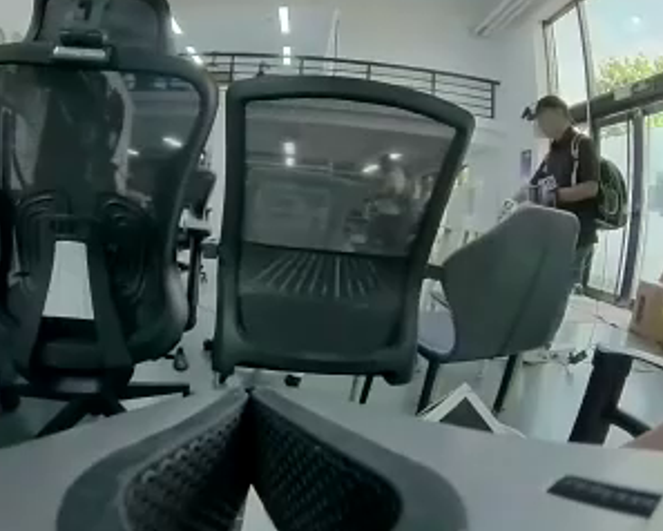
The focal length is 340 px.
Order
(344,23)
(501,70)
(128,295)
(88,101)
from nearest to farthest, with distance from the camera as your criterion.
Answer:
1. (88,101)
2. (128,295)
3. (344,23)
4. (501,70)

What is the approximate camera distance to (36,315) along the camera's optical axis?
48.3cm

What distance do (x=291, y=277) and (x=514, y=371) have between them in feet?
2.742

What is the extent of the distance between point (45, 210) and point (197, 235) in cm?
40.4

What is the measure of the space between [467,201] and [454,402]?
6.470 m

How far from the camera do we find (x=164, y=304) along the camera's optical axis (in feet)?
2.190

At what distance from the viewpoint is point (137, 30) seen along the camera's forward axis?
1.483ft

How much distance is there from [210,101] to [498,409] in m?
1.255

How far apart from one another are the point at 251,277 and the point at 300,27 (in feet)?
18.942

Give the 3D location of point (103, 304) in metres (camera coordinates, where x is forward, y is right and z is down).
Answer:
(0.555, -0.433, 0.087)

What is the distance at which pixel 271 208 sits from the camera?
656 mm

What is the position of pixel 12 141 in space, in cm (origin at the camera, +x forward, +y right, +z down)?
(41.6, -58.1, -22.6)

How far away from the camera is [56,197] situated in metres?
0.508

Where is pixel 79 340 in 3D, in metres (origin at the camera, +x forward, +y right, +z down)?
(0.544, -0.488, 0.165)

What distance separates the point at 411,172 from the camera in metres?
0.659

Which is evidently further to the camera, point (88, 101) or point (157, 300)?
point (157, 300)

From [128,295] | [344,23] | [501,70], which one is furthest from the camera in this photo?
[501,70]

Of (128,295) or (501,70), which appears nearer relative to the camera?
(128,295)

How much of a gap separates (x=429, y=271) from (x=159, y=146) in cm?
65.4

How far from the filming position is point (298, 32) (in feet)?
16.116

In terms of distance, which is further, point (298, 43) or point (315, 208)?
point (298, 43)

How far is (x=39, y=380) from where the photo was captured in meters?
0.526

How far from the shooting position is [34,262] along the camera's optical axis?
19.36 inches
